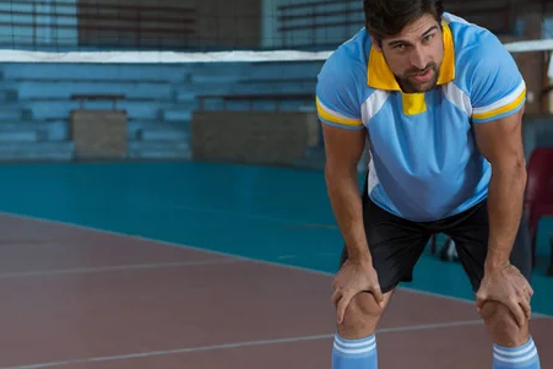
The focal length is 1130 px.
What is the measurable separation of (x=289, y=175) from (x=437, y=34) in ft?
45.3

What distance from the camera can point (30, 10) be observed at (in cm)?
2390

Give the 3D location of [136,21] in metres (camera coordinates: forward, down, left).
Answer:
(24.32, -3.53, 3.02)

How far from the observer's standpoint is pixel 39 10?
939 inches

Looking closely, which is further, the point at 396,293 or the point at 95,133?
the point at 95,133

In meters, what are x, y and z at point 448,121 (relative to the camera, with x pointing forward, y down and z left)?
(2.91, -0.16, -0.44)

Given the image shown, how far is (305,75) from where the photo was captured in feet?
72.0

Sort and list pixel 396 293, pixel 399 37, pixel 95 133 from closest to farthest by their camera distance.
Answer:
pixel 399 37 < pixel 396 293 < pixel 95 133

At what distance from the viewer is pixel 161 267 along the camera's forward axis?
7239 millimetres

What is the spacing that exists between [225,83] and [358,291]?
21.0 meters

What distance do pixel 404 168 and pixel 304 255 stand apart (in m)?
4.99

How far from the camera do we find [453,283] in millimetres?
6722

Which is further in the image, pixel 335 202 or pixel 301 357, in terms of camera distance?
pixel 301 357

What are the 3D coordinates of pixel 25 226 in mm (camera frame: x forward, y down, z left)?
(9532, 355, 2140)

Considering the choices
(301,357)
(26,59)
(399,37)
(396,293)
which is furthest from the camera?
(26,59)

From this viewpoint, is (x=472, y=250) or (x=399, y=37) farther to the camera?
(x=472, y=250)

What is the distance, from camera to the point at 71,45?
2160cm

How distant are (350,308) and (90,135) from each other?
19488 millimetres

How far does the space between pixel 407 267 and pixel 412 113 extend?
55 centimetres

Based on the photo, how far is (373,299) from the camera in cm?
312

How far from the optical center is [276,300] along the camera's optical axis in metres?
6.05

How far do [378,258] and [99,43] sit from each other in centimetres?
2121

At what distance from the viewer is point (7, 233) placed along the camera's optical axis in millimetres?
9015
